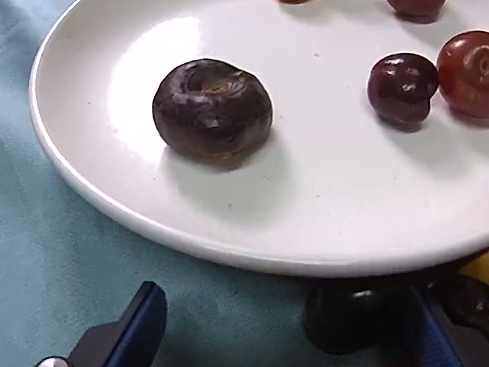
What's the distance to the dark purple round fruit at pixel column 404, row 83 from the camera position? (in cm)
Looks like 16.3 centimeters.
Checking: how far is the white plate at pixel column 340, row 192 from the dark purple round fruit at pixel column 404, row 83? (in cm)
That's roughly 5.3 centimeters.
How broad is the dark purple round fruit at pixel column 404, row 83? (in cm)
That'd be about 2.7 centimeters.
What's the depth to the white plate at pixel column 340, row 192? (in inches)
Roughly 6.1 inches.
